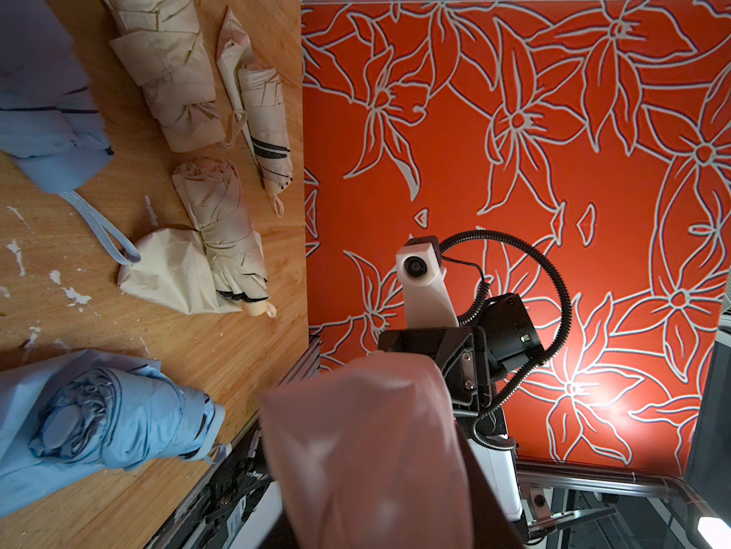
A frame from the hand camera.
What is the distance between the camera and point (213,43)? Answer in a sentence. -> Seen from the camera, point (213,43) lies at a depth of 37.0 centimetres.
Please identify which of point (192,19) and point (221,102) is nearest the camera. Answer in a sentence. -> Between point (221,102) and point (192,19), the nearer to the camera turns out to be point (192,19).
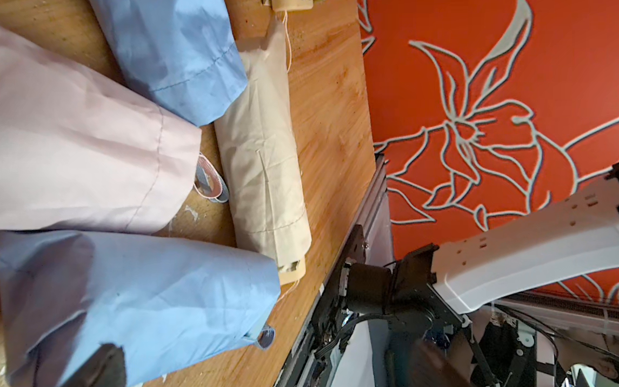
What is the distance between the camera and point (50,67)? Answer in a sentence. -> Seen from the camera, point (50,67) lies at a depth of 11.8 centimetres.
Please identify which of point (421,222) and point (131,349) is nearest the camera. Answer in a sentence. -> Between point (131,349) and point (421,222), the nearer to the camera turns out to be point (131,349).
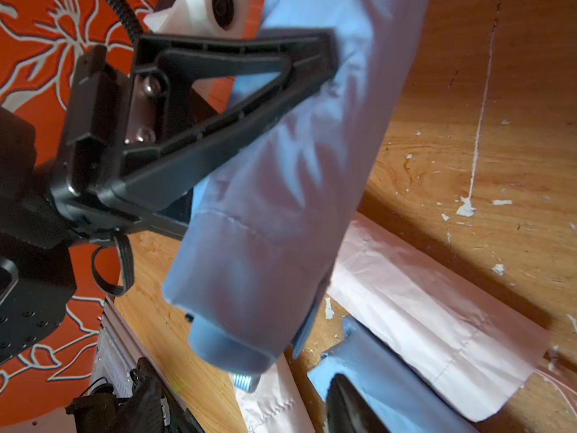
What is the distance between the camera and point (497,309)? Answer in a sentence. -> Seen from the camera, point (497,309) lies at a depth of 20.6 centimetres.
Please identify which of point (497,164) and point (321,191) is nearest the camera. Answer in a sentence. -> Between point (321,191) and point (497,164), the nearer to the camera turns out to be point (321,191).
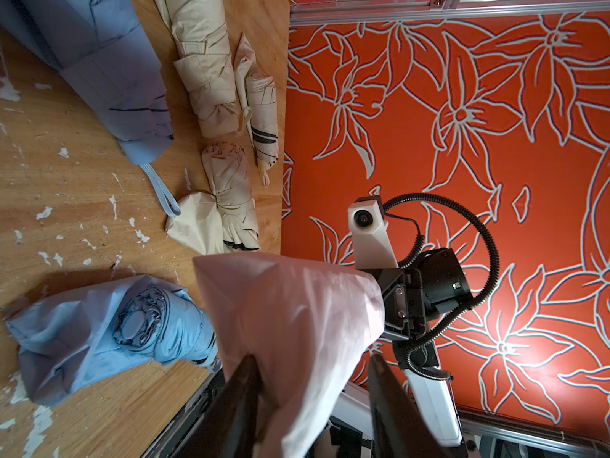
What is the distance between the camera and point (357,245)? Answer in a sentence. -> Seen from the camera, point (357,245) lies at a depth of 30.7 centimetres.
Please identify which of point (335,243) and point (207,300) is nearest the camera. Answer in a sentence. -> Between point (207,300) and point (335,243), the nearer to the camera turns out to be point (207,300).
